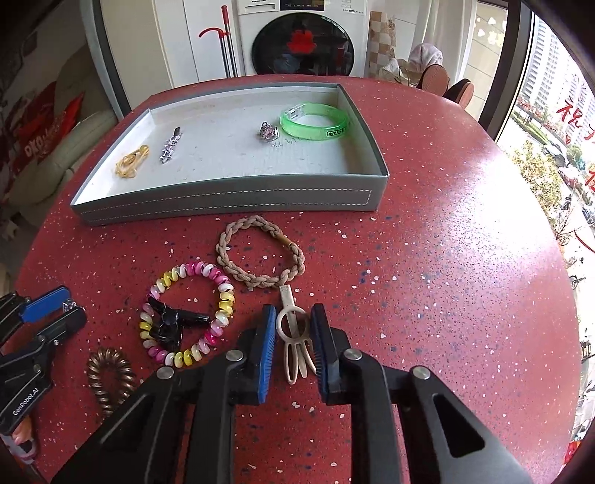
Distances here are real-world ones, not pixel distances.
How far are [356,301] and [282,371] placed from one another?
0.060 metres

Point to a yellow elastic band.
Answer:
(130, 160)

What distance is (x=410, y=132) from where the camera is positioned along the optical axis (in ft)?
0.782

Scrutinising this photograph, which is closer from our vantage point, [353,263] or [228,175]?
[353,263]

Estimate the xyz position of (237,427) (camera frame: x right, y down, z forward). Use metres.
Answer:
(-0.029, 0.095, 0.097)

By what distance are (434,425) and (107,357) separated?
0.561ft

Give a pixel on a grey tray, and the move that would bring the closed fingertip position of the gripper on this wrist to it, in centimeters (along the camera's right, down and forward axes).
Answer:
[227,199], offset (-4.6, -7.5, 2.6)

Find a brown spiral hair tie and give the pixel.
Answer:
[112, 376]

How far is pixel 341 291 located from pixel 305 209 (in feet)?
0.217

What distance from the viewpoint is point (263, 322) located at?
0.336 ft

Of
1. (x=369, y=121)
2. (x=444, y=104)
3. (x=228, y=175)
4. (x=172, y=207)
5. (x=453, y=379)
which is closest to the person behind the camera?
(x=453, y=379)

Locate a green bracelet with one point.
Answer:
(316, 121)

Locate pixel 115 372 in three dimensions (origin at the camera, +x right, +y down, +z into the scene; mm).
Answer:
(-115, 78, 102)

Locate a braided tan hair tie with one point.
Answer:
(260, 257)

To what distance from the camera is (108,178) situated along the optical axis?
7.75 inches

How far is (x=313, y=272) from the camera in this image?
0.144 metres

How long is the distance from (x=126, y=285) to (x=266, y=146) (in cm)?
17.8

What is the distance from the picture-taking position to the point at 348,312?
0.130 meters

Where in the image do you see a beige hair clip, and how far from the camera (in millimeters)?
(294, 335), 121 millimeters

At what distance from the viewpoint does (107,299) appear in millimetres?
135

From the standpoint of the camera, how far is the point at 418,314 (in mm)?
126

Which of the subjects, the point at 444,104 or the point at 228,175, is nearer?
the point at 228,175

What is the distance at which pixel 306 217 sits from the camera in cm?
16.6
